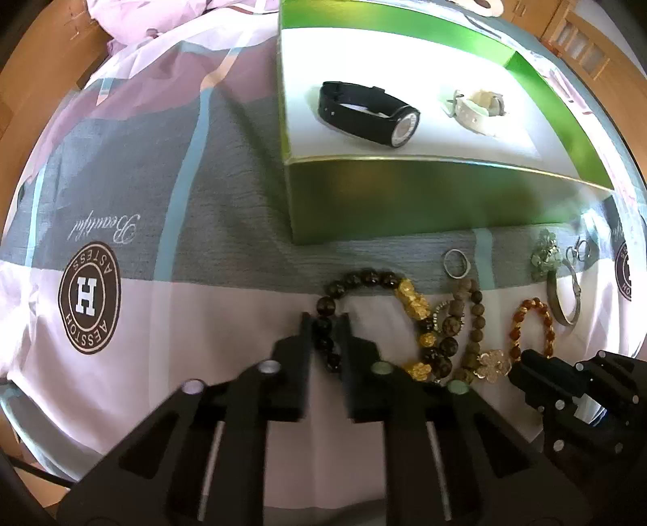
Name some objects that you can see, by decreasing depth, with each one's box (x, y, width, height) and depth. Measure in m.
1. white wristwatch: [450, 90, 55, 46], 0.164 m
2. black wristwatch: [318, 81, 102, 67], 0.129 m
3. brown wooden bead bracelet: [454, 280, 56, 105], 0.112 m

